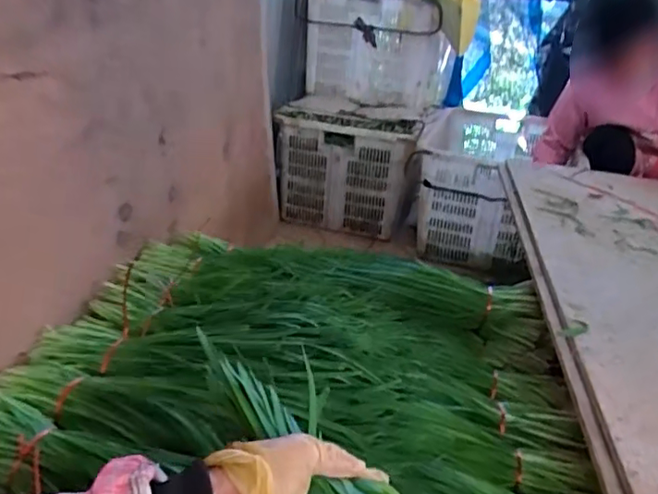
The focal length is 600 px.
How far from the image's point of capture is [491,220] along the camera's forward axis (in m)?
1.63

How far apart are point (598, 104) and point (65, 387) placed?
4.838 feet

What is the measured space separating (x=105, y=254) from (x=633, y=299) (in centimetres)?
79.9

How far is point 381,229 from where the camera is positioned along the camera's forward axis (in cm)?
184.9

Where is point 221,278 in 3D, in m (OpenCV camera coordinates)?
(-0.171, 0.051, 0.948)

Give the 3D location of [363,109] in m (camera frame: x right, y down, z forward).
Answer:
(0.110, -0.436, 1.891)

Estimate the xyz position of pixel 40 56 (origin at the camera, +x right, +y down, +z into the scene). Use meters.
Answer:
(-0.360, -0.237, 0.742)

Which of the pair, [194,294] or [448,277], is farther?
[448,277]

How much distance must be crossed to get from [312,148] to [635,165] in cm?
91.1

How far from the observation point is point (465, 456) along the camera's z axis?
70.8cm

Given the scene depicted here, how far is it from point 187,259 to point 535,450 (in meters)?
0.63

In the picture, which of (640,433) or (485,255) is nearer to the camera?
(640,433)

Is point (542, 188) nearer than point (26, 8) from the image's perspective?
No

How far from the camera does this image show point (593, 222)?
112.1cm

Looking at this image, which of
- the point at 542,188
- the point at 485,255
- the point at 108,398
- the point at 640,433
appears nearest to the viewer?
the point at 640,433

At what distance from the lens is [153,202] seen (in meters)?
1.13

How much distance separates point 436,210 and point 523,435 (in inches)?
37.69

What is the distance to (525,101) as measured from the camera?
2.56 m

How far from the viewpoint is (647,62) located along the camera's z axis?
149.2 cm

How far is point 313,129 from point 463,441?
1224 mm

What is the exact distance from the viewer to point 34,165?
718mm

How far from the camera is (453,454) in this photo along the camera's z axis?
0.70 meters

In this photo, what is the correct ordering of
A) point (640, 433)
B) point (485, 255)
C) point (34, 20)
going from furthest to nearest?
point (485, 255) → point (34, 20) → point (640, 433)
